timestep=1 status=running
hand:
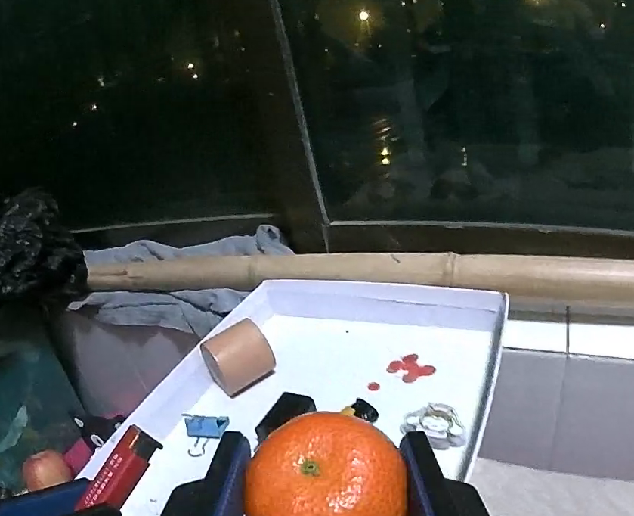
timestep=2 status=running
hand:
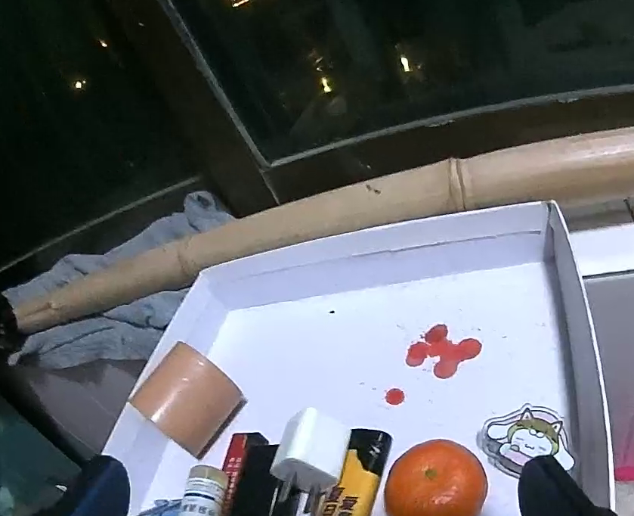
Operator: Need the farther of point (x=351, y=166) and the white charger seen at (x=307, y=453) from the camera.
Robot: point (x=351, y=166)
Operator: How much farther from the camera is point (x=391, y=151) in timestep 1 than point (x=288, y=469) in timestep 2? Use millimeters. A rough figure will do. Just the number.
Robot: 293
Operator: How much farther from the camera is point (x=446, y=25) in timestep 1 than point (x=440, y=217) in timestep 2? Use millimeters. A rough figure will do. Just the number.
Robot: 131
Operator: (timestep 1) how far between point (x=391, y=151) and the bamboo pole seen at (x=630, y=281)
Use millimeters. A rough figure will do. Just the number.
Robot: 272
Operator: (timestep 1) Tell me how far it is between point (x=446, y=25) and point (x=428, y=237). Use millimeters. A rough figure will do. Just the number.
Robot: 224
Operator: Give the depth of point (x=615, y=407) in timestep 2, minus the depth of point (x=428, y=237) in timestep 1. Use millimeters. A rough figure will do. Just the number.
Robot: -197
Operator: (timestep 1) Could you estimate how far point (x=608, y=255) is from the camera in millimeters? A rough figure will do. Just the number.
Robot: 392
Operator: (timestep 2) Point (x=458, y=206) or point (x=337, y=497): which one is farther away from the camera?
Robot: point (x=458, y=206)
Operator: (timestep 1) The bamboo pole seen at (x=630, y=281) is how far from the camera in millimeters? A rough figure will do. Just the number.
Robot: 338
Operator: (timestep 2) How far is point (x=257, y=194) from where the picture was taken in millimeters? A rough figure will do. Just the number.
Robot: 406
